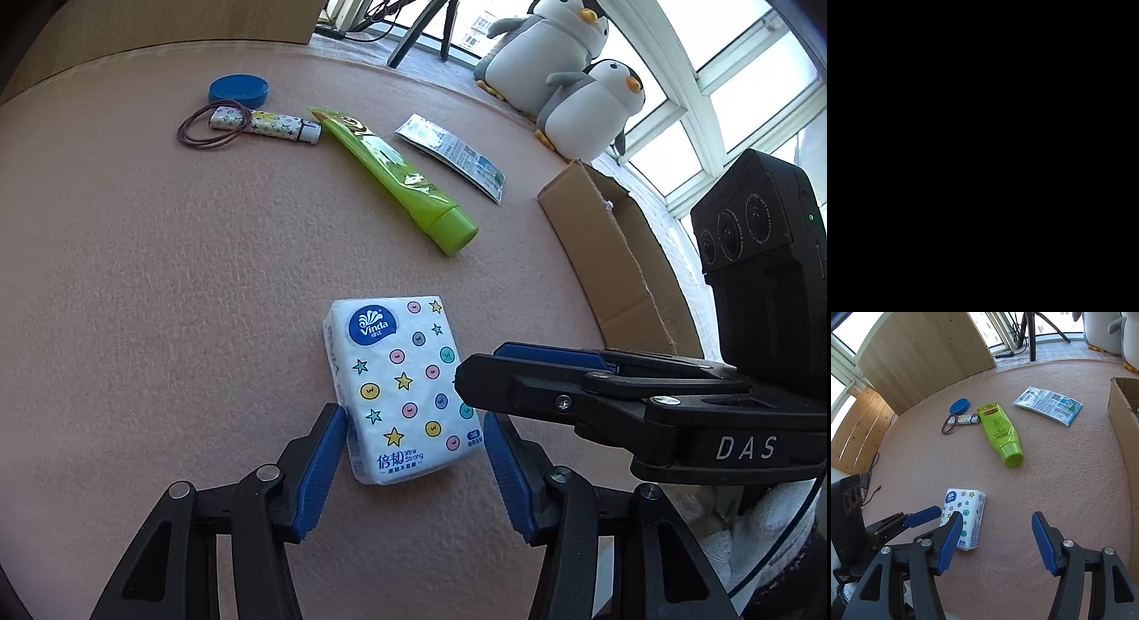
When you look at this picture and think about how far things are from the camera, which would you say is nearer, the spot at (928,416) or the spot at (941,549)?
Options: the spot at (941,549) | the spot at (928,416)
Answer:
the spot at (941,549)
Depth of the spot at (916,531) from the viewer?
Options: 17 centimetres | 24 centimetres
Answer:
24 centimetres
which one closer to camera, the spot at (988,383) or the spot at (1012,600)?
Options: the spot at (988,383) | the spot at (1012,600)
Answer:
the spot at (1012,600)
